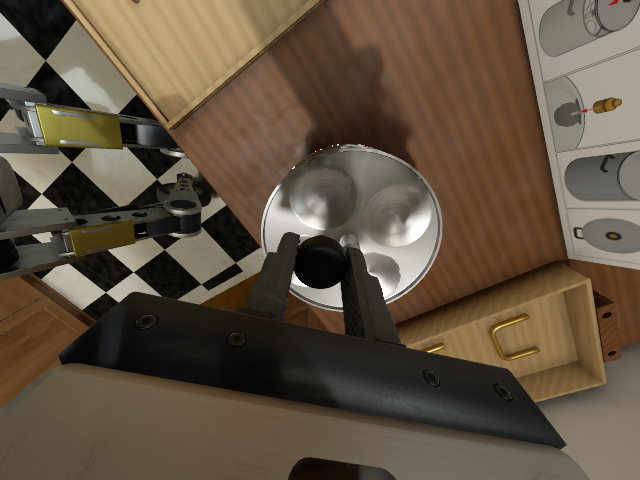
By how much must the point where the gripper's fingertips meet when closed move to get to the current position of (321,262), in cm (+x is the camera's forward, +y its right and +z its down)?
(-2.0, 0.1, 0.4)

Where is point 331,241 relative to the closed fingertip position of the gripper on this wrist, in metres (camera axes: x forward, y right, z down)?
(-0.019, 0.006, -0.008)

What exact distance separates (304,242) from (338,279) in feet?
0.098

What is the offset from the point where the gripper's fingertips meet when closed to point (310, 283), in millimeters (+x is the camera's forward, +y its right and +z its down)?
(-13, -6, 17)

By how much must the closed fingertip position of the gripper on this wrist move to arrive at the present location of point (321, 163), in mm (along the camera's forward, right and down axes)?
(42, 1, -73)

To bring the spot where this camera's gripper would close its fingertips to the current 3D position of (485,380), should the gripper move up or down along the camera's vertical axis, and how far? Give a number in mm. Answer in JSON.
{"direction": "down", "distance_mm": 30}

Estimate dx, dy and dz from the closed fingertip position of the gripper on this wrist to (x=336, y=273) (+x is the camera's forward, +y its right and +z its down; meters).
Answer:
(-0.017, 0.009, 0.011)

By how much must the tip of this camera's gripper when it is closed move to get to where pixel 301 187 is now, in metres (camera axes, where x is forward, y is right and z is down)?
(0.056, -0.017, -0.056)

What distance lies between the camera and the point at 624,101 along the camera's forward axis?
0.211 metres

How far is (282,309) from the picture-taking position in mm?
86

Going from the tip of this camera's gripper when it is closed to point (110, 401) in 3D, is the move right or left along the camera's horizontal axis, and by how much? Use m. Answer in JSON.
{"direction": "left", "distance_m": 0.035}

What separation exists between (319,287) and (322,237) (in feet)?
0.101

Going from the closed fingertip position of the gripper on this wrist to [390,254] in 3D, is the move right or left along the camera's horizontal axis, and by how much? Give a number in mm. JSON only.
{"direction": "right", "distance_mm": 70}

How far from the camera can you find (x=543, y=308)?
1.248 feet

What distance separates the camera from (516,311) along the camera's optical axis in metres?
0.385

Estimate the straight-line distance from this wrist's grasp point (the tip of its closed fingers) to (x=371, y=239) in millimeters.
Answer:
87

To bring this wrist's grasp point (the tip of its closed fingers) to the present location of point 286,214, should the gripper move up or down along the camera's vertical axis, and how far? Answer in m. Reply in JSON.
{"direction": "up", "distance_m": 0.032}

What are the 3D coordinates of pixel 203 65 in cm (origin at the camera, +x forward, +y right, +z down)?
(25.0, -12.6, -18.8)

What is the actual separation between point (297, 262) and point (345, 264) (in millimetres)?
28

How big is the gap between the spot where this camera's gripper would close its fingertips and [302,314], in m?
0.993
